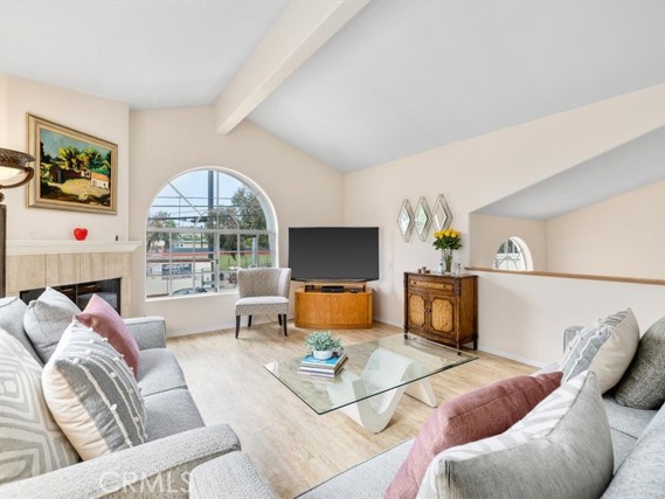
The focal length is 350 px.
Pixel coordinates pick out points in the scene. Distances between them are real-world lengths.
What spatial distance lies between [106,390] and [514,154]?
3.70 meters

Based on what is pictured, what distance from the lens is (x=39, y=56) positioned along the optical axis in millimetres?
2799

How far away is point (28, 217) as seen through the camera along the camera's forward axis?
3229 mm

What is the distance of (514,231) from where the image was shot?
15.1 feet

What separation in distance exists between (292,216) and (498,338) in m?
3.17

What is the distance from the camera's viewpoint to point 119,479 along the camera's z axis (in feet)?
2.78

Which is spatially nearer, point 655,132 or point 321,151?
point 655,132

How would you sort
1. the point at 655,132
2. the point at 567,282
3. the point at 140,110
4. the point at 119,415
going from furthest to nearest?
the point at 140,110 → the point at 567,282 → the point at 655,132 → the point at 119,415

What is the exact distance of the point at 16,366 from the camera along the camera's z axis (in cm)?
106

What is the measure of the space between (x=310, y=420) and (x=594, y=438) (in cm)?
197

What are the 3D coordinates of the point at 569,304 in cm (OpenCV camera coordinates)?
(215, 50, 316)

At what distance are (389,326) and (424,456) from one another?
420 cm

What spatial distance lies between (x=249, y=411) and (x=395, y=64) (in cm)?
303

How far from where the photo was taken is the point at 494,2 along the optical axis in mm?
2249

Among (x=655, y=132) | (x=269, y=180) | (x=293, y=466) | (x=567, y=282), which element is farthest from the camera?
(x=269, y=180)

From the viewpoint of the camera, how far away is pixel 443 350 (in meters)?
2.71

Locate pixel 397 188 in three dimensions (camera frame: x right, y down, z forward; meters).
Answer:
(0.89, -0.83, 4.79)

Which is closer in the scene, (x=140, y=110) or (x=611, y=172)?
(x=611, y=172)

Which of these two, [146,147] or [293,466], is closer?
[293,466]

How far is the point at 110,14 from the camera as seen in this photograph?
7.83ft

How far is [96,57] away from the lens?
2.94m

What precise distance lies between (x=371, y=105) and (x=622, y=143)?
2.25 meters

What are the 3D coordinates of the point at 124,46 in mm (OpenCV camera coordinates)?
(-1631, -1595, 2799)
